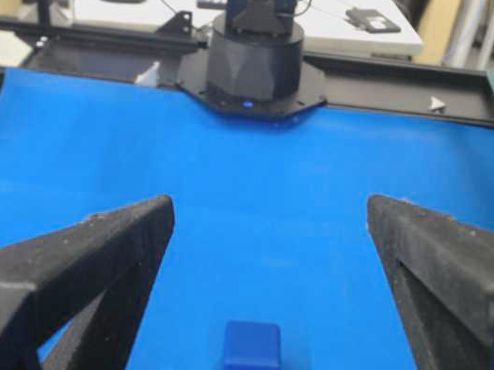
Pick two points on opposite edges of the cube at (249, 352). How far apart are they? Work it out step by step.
Real size ≈ 3.9 cm
Edge pixels: (223, 352), (279, 352)
Size in pixels = 279 - 223 = 56 px
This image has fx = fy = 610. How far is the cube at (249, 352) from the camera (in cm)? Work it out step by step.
Distance from the camera = focal length * real size / size in pixels = 610 * 3.9 / 56 = 42.5 cm
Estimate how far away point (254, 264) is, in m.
0.56
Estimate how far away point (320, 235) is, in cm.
60.2
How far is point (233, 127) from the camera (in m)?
0.74
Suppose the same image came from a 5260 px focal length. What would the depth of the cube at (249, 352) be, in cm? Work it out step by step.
Distance from the camera = focal length * real size / size in pixels = 5260 * 3.9 / 56 = 366.3 cm
